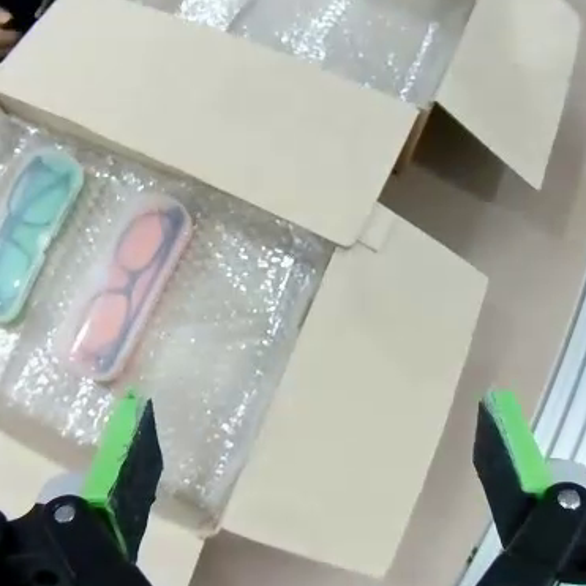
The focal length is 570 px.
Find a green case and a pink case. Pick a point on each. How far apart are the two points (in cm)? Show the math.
Green case: pixel (22, 237), depth ≈ 44.5 cm
Pink case: pixel (130, 283), depth ≈ 47.1 cm
Offset in the image plane ≈ 9.7 cm
Depth offset = 47.1 − 44.5 = 2.6 cm
Straight-line distance = √(offset in the image plane² + depth offset²) = √(9.7² + 2.6²) = 10.0 cm
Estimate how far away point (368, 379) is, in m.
0.357
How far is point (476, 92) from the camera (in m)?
0.440
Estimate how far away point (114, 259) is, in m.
0.477
